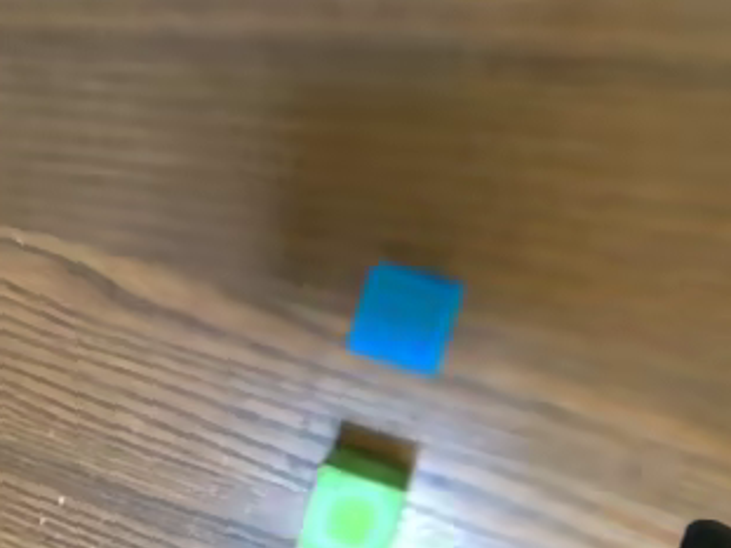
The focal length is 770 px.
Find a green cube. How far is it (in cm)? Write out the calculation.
Location: (358, 499)
Edge pixels: (310, 496), (397, 525)
Span in pixels = √((397 − 310)² + (525 − 496)²) = 92 px
Physical span ≈ 2.6 cm
Depth = focal length × physical span / span in pixels = 770 × 2.6 / 92 = 21.8 cm
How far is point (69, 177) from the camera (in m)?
0.27
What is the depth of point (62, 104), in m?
0.27
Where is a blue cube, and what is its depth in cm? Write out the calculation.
Location: (410, 299)
Edge pixels: (391, 362), (419, 272)
Span in pixels = √((419 − 391)² + (362 − 272)²) = 94 px
Physical span ≈ 2.7 cm
Depth = focal length × physical span / span in pixels = 770 × 2.7 / 94 = 22.1 cm
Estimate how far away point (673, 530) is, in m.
0.23
